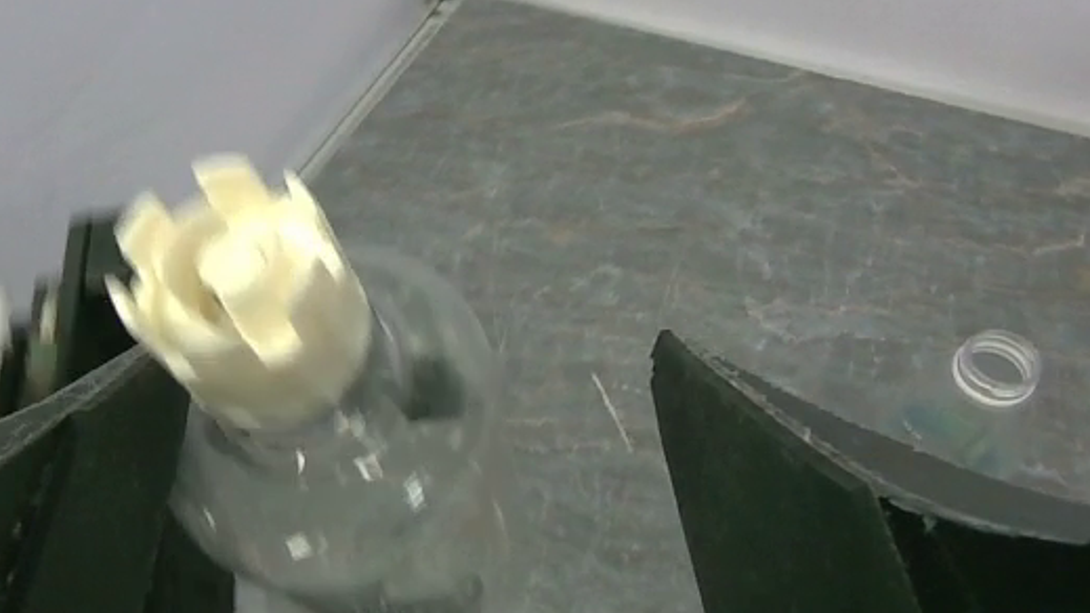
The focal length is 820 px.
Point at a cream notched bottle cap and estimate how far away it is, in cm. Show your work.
Position in the image: (246, 297)
Edges: (150, 349), (337, 245)
Span in pixels = √((337 - 150)² + (349 - 245)²) = 214 px
Actual span ≈ 3.0 cm
Distance from the camera = focal length · actual span / span in pixels = 820 · 3.0 / 214 = 11.5 cm
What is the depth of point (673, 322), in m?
0.649
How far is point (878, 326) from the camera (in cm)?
60.7
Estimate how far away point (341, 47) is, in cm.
91.5
